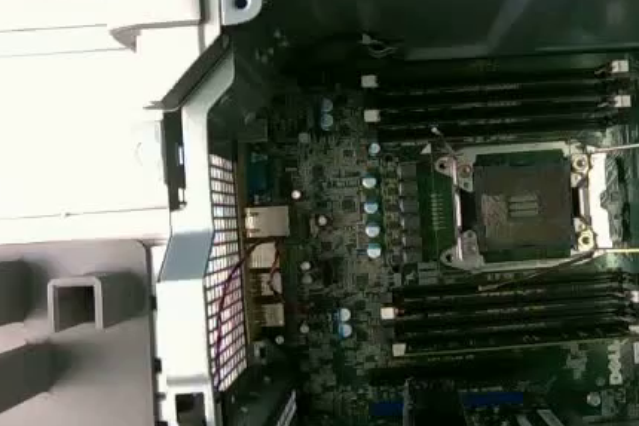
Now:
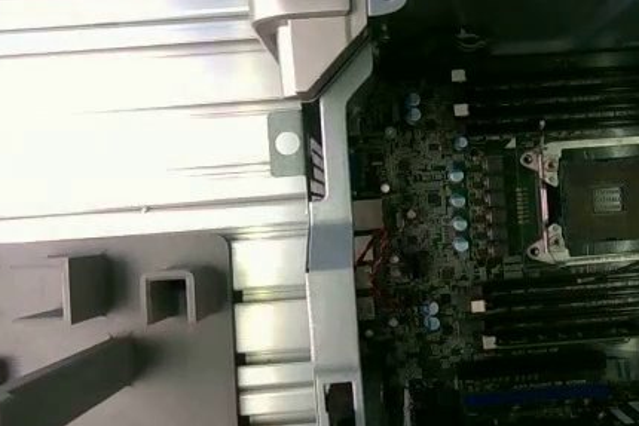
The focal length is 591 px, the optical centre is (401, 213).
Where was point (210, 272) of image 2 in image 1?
[126, 278]
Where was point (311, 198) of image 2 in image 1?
[177, 206]
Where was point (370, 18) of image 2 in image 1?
[225, 27]
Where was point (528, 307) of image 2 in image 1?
[442, 314]
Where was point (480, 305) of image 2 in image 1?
[390, 311]
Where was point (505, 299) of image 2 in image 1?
[420, 305]
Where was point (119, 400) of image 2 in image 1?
[35, 405]
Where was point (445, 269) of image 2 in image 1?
[359, 275]
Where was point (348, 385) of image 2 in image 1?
[201, 395]
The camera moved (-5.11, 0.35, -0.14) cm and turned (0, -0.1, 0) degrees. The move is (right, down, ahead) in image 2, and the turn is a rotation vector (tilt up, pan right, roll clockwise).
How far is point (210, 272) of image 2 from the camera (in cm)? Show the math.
Match in image 1: (126, 278)
Lens distortion: small
With the camera's turn undone = (126, 278) rotated by (0, 0.1, 0) degrees = (127, 278)
Disparity in x = 127 - 210 = -83 px
Pixels from centre = 127 - 401 = -274 px
Depth = (focal length * move right - pixels from centre * move ahead) / disparity = (591 * (-5.11) - (-274) * (-0.14)) / (-83) = (-3020.01 - 38.36) / (-83) = -3058.37 / (-83) = 36.8 cm
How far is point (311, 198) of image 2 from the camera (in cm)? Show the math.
Match in image 1: (177, 206)
Lens distortion: small
With the camera's turn undone = (177, 206) rotated by (0, 0.1, 0) degrees = (178, 206)
Disparity in x = 178 - 311 = -133 px
Pixels from centre = 178 - 401 = -223 px
Depth = (focal length * move right - pixels from centre * move ahead) / disparity = (591 * (-5.11) - (-223) * (-0.14)) / (-133) = (-3020.01 - 31.22) / (-133) = -3051.23 / (-133) = 22.9 cm
